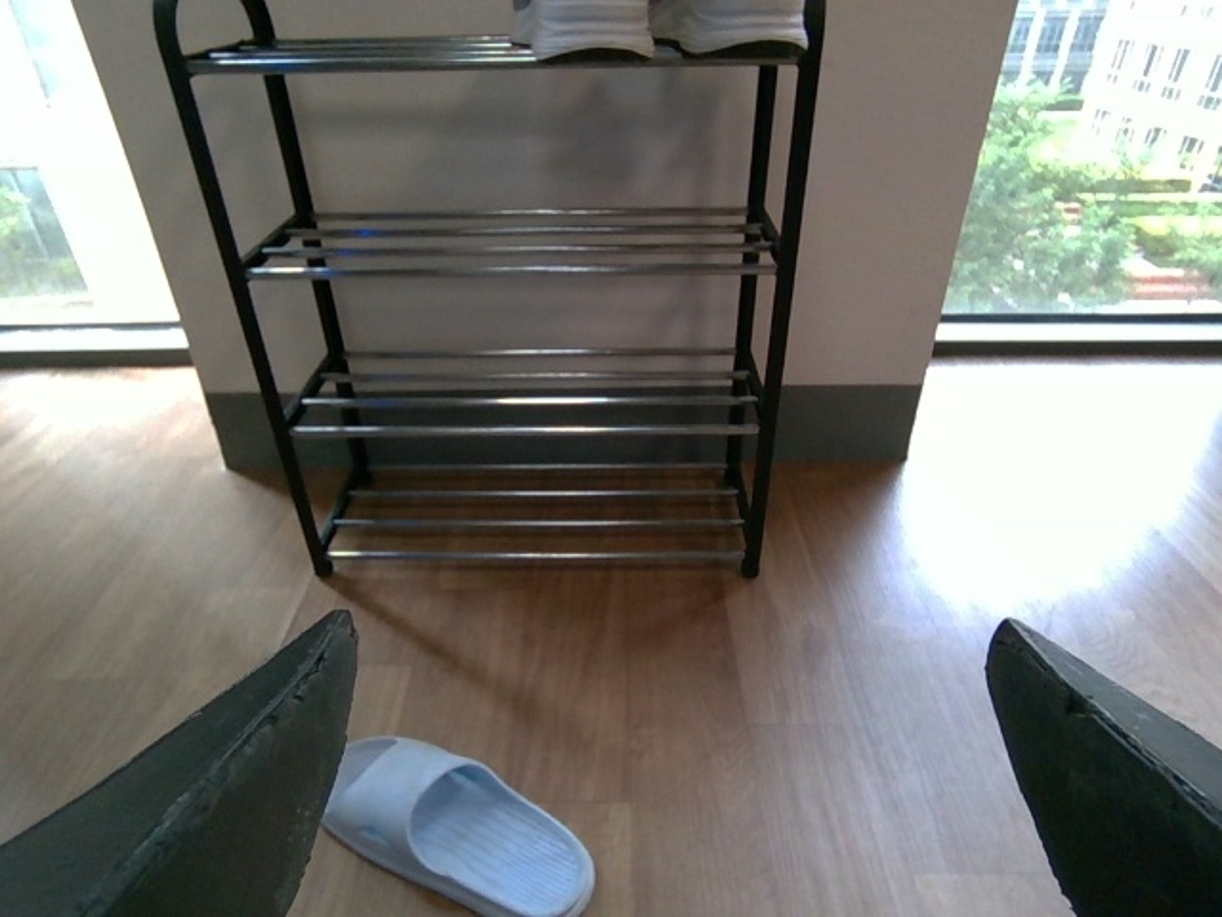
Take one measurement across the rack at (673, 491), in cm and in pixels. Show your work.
Real span ≈ 52.0 cm
Edge pixels: (230, 288), (793, 288)
Span in pixels = 793 − 230 = 563 px
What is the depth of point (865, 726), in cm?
70.1
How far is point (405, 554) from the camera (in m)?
0.881
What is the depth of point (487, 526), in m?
0.937
